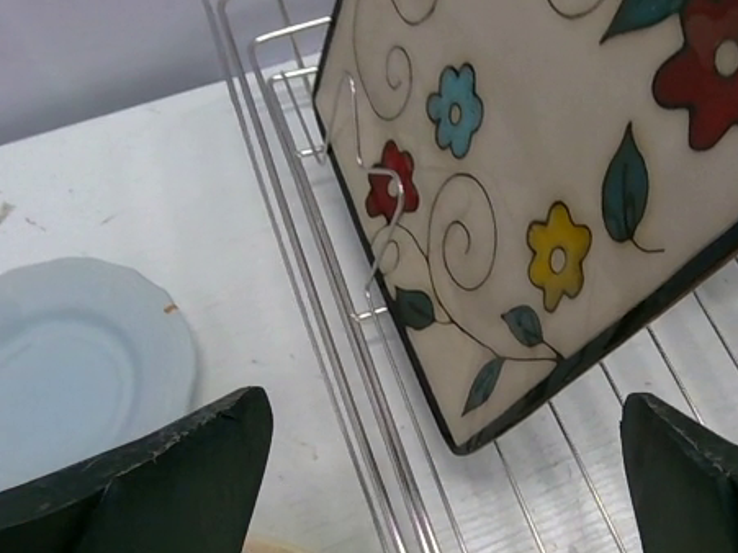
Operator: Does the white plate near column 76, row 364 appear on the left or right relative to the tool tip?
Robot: left
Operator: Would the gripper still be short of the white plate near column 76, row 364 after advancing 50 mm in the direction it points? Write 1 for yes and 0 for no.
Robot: 1
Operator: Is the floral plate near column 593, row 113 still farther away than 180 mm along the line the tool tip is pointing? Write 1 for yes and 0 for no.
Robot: 0
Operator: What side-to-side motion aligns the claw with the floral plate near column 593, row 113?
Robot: right by 42 mm
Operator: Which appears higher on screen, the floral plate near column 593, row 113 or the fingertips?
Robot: the floral plate near column 593, row 113
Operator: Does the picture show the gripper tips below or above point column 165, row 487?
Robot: above
